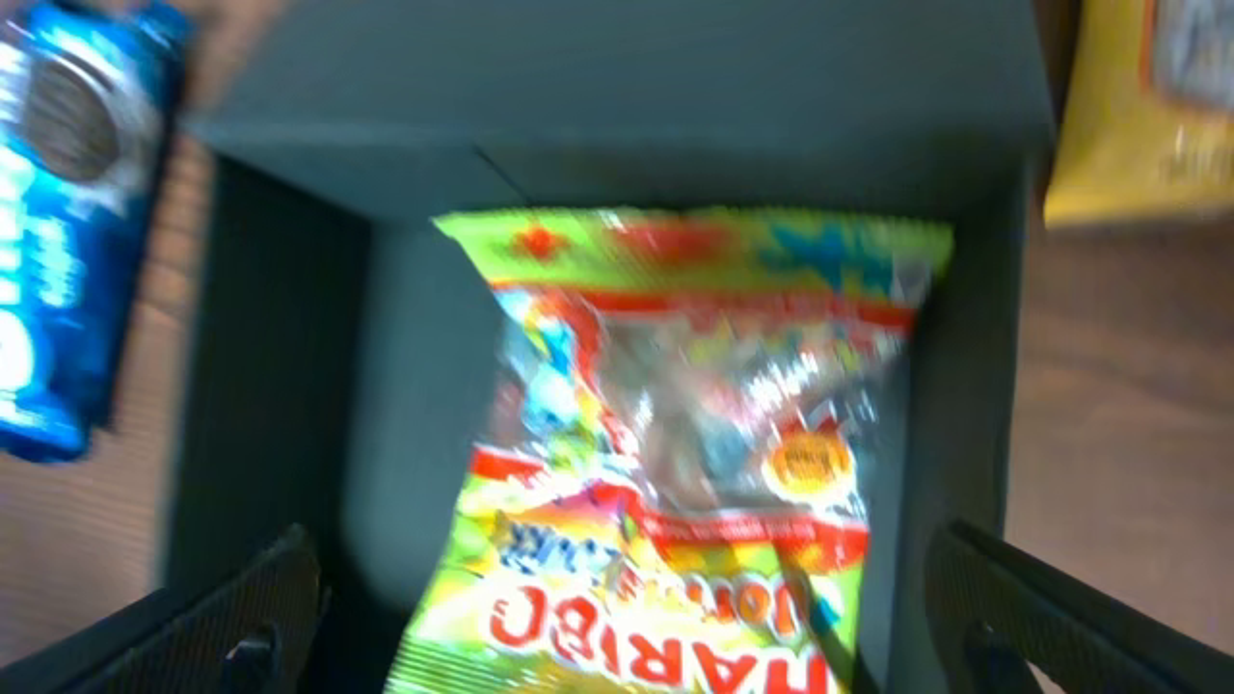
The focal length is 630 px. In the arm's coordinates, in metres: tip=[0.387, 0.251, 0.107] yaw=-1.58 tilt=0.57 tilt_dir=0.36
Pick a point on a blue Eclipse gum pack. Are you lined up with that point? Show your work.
Blue Eclipse gum pack: at (91, 66)
Going straight down, the gripper lands at: (683, 494)
Offset right in the picture ≈ -0.215 m
Offset up in the picture ≈ 0.149 m
Picture right, in the arm's axes = (cos(yaw), sin(yaw)) = (cos(-1.58), sin(-1.58)) = (-0.009, -1.000)
Picture up, in the arm's axes = (-sin(yaw), cos(yaw)) = (1.000, -0.009)
Move = offset right × picture right + offset up × picture up = -0.215 × (-0.009, -1.000) + 0.149 × (1.000, -0.009) = (0.151, 0.214) m
New position = tip + move = (0.387, 0.251) + (0.151, 0.214) = (0.538, 0.465) m
Distance to move = √(0.151² + 0.214²) = 0.262 m
Lined up (within 0.02 m)? 0.262 ≥ 0.02, so no
